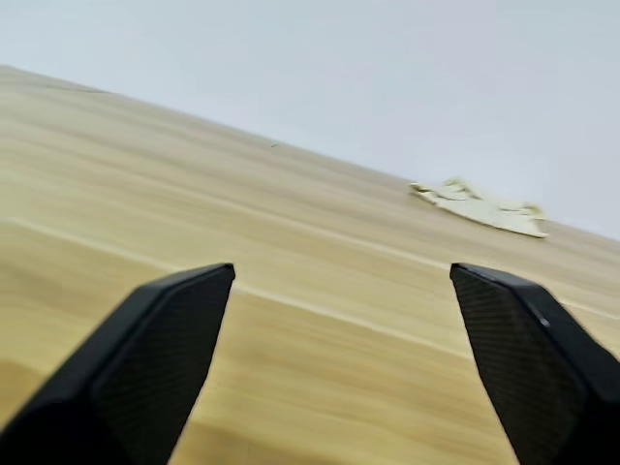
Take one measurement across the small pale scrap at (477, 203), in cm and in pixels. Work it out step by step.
True size ≈ 20.1 cm
Endpoints: (428, 186), (538, 224)
Size in pixels = √((538 - 428)² + (224 - 186)²) = 116 px
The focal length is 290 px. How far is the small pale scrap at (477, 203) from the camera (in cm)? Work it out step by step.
Depth = focal length · true size / size in pixels = 290 · 20.1 / 116 = 50.2 cm
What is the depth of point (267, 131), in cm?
57.7
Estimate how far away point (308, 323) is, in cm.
16.9
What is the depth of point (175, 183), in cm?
30.4
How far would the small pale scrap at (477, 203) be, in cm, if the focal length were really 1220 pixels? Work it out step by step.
Depth = focal length · true size / size in pixels = 1220 · 20.1 / 116 = 211.4 cm
